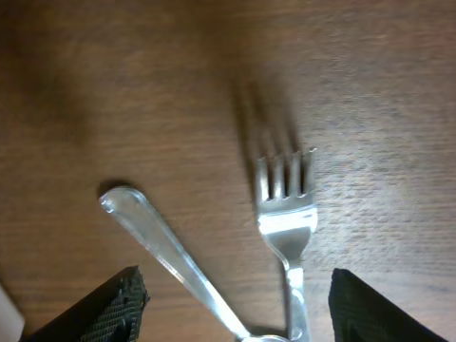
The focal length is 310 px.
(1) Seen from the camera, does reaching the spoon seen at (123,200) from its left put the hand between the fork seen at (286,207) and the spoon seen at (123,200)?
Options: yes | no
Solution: no
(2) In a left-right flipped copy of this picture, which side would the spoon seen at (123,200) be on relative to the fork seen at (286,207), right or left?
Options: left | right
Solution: right
